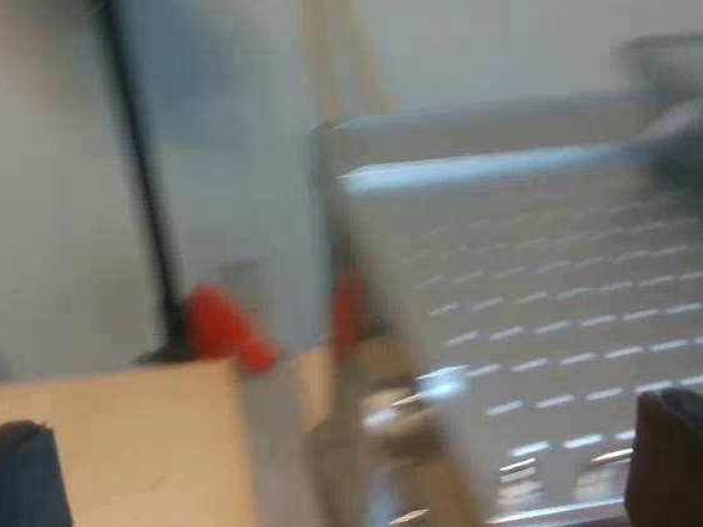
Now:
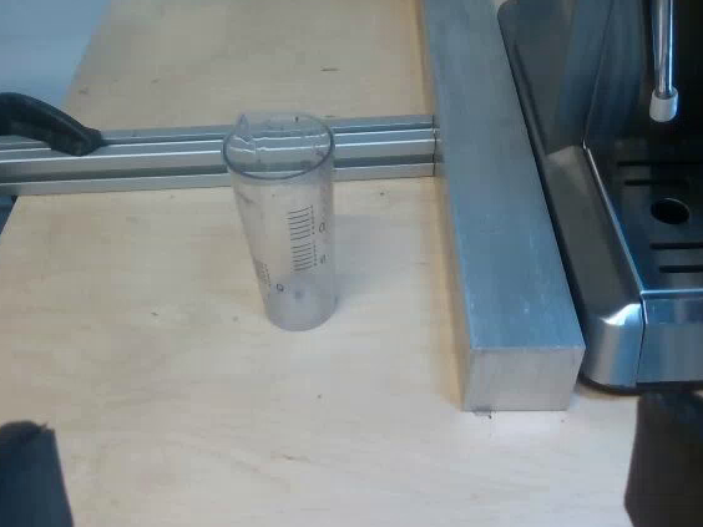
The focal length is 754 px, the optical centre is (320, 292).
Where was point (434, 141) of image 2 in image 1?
out of view
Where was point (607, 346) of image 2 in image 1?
out of view
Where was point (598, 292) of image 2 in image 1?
out of view
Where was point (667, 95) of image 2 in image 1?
out of view
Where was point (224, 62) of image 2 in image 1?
hidden
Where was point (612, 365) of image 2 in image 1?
out of view
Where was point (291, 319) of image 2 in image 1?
out of view
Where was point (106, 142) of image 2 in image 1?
out of view
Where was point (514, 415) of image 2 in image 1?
out of view
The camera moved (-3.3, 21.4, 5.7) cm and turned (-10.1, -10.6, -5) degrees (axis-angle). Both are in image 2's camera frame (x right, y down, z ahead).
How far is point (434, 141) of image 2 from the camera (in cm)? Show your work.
In image 1: out of view, so can't triangulate
Estimated depth ≈ 47.6 cm
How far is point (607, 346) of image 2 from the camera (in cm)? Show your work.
In image 1: out of view, so can't triangulate
Estimated depth ≈ 34.7 cm
